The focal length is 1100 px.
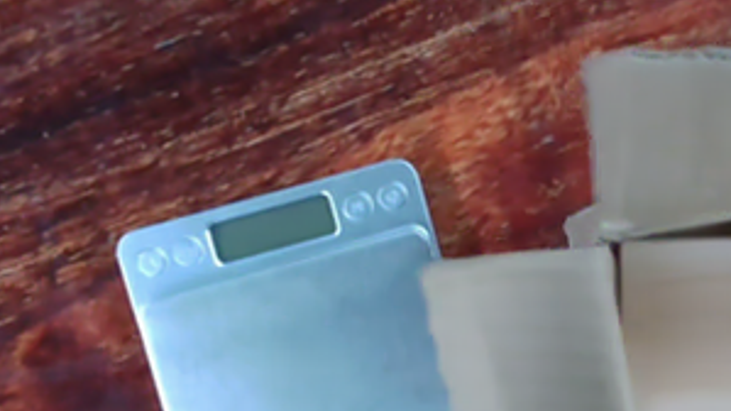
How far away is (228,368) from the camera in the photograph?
1.262 feet

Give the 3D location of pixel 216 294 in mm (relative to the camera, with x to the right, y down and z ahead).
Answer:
(-50, 31, 385)

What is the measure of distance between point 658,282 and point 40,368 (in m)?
0.221

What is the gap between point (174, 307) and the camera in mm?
386

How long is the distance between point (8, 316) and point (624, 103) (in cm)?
26.8

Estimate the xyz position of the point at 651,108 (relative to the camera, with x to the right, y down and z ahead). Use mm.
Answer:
(55, -19, 210)

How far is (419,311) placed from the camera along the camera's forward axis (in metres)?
0.378

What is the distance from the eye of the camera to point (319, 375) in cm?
38.2

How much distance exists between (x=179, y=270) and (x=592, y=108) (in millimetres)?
208

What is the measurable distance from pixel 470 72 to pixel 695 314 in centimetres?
12.3

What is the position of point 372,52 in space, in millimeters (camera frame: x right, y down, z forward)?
(3, -53, 389)

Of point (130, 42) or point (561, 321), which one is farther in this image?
point (130, 42)

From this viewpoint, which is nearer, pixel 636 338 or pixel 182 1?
pixel 636 338

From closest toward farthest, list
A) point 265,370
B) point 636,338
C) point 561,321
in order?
point 561,321 → point 636,338 → point 265,370

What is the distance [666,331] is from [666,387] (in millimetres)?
17

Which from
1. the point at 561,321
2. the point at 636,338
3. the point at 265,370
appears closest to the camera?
the point at 561,321

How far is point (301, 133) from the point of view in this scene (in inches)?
15.46

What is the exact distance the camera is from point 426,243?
1.242ft

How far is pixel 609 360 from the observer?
240 mm

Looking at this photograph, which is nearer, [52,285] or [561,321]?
[561,321]

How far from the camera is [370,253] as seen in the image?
1.246ft

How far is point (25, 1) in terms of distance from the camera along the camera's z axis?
402 millimetres
